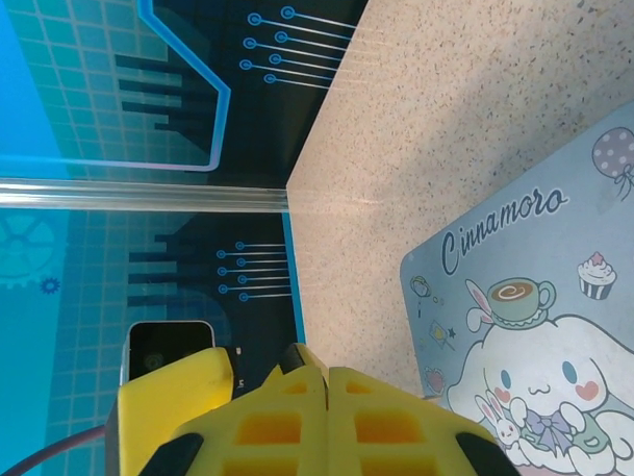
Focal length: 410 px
From the viewpoint, the tin @ (539, 329) is farther than the spot at (299, 391) by approximately 8.6cm.
From the viewpoint of this photo, the spot at (592, 225) is 14.5cm away.
From the lens, the spot at (615, 179) is about 13.8cm away.
In this image, the depth of the spot at (437, 310) is roughly 23.3cm.
Along the camera's viewing axis, the spot at (225, 318) is 77.5cm out.
The camera's distance to the spot at (134, 174) is greater than its distance to the spot at (594, 222) by 63.3cm.
